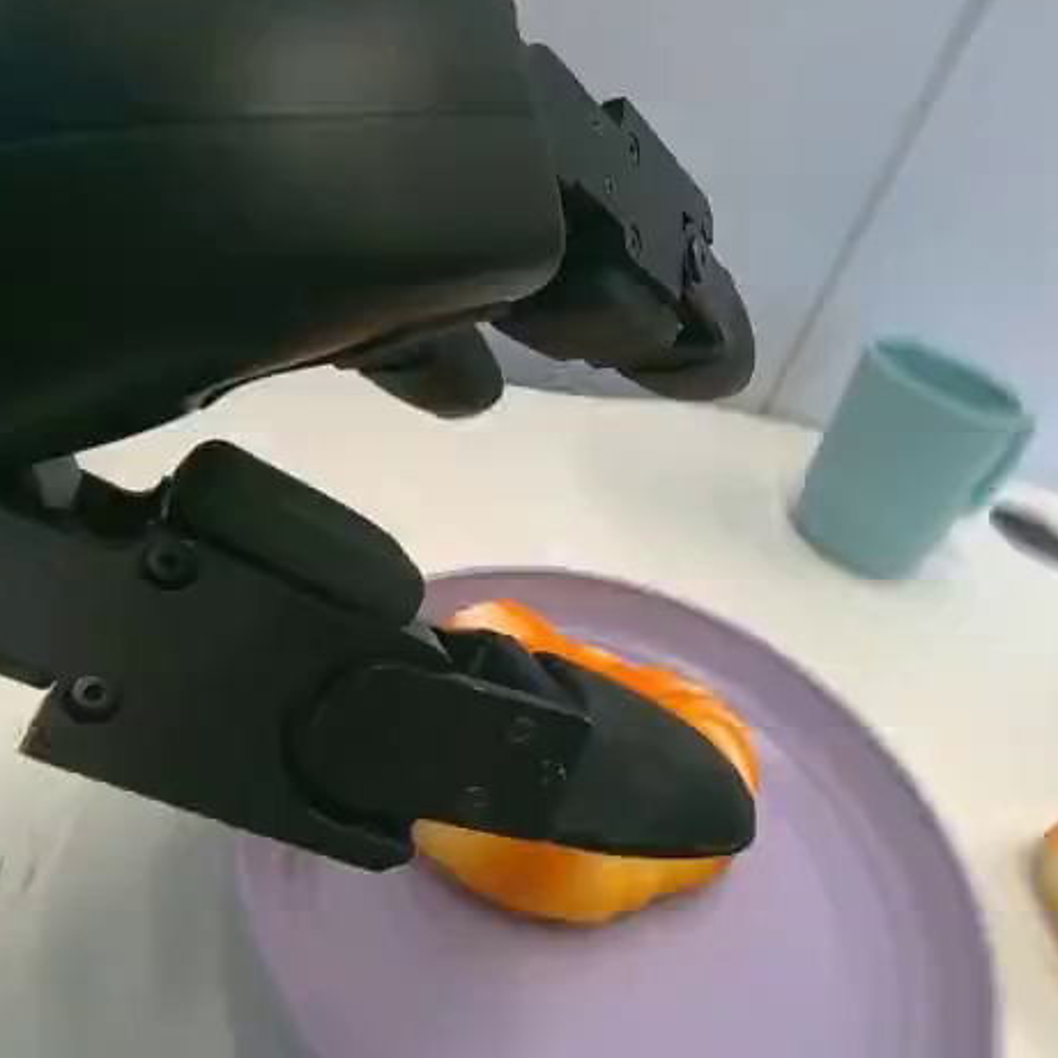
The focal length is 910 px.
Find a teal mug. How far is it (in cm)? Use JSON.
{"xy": [925, 438], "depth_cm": 38.2}
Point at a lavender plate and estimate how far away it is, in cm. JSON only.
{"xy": [838, 941], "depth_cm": 24.7}
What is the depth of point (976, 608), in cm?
43.6
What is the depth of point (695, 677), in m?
0.31
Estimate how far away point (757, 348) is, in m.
0.51
